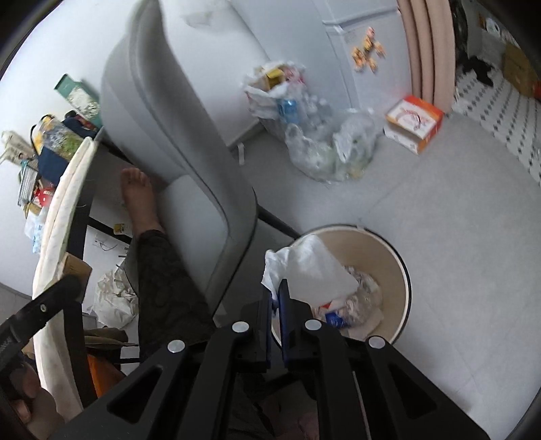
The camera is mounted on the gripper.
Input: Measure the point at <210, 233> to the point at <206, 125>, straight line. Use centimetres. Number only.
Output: 22.6
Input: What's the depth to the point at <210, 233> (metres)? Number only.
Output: 0.427
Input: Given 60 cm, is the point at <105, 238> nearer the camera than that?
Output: no
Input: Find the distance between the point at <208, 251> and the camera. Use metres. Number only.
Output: 0.413
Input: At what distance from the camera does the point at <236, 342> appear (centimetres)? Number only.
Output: 7.0
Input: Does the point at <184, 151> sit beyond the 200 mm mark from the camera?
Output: yes
